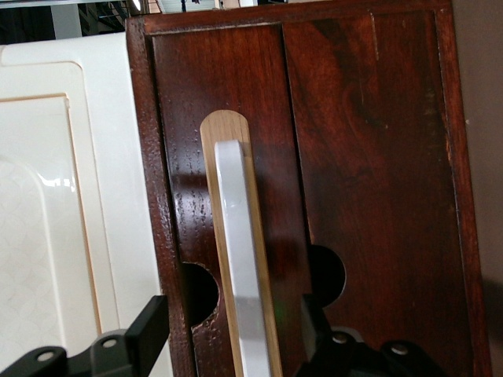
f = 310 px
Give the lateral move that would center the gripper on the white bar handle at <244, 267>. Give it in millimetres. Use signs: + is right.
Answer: 7
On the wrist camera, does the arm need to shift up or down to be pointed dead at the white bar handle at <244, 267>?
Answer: up
